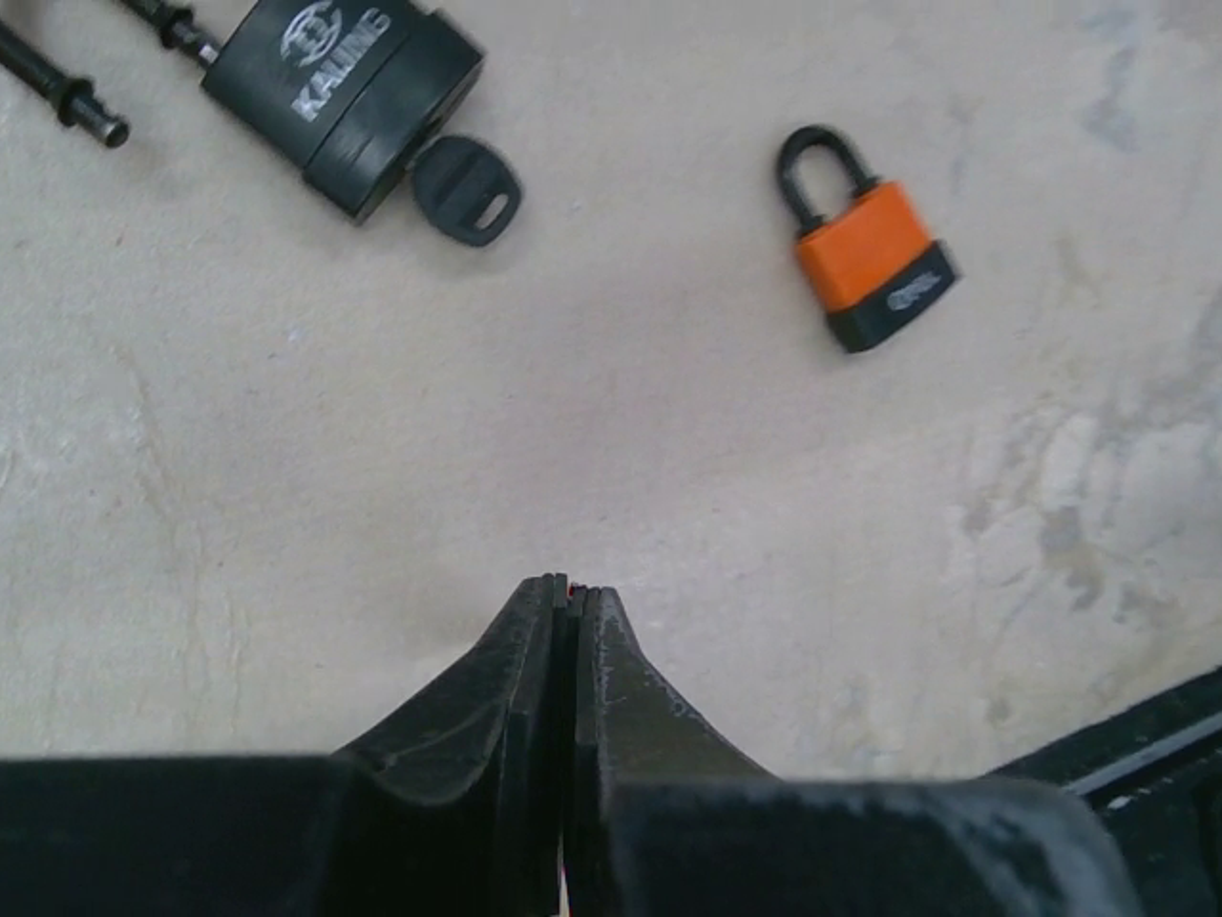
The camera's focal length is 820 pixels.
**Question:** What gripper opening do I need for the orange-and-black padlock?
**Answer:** 1.6 inches

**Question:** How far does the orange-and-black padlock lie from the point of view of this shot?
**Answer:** 10.5 inches

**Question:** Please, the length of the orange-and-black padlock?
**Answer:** 2.8 inches

